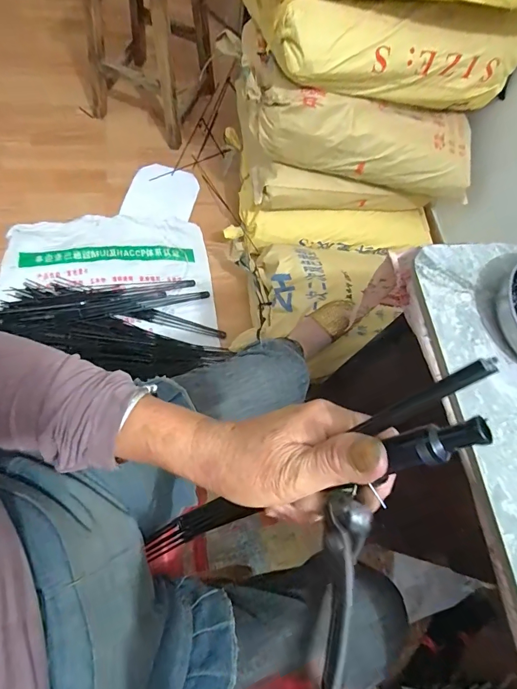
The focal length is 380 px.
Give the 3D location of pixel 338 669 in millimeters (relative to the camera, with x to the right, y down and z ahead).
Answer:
(38, 156, 184)

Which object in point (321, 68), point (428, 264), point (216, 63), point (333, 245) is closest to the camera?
point (428, 264)

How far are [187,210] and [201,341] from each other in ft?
1.71

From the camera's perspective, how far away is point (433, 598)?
916mm

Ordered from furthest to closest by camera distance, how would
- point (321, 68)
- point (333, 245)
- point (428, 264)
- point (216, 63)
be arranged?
point (216, 63) > point (333, 245) > point (321, 68) > point (428, 264)

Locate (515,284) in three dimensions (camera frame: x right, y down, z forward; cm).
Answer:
(26.1, -6.1, 38.8)

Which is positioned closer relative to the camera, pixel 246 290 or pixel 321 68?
pixel 321 68

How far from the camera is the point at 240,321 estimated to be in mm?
1213

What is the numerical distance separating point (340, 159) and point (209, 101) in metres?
0.95

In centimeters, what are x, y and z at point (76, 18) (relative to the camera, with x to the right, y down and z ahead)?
(-82.6, -147.9, 173.1)

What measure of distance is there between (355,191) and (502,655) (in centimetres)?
129.7

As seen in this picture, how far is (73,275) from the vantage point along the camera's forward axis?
3.907 ft

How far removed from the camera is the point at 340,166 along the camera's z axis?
3.402 feet

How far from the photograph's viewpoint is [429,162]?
104.5cm

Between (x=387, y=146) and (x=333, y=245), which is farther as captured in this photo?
(x=333, y=245)

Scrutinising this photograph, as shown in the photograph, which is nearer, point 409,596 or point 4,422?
point 4,422

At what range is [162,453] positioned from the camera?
0.23m

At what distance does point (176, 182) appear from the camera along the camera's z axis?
1425 millimetres

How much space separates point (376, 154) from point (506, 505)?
3.110ft

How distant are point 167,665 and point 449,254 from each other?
1.694 ft

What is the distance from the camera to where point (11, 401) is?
250 millimetres

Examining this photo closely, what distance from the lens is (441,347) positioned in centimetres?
36.9

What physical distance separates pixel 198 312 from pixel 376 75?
0.77m
